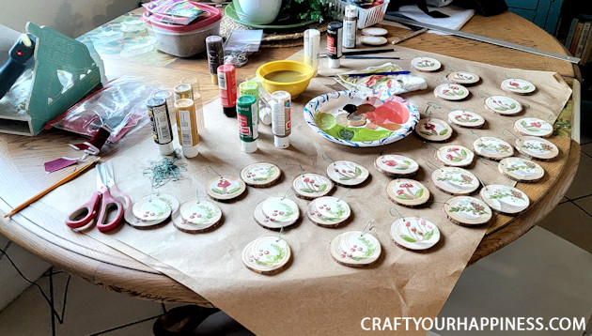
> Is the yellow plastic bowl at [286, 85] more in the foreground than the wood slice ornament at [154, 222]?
no
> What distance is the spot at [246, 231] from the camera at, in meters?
1.098 meters
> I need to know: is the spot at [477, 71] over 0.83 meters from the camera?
yes
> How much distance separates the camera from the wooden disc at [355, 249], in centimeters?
106.3 centimeters
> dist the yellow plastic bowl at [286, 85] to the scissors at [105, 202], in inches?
17.2 inches
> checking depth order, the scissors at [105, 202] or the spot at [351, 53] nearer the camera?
the scissors at [105, 202]
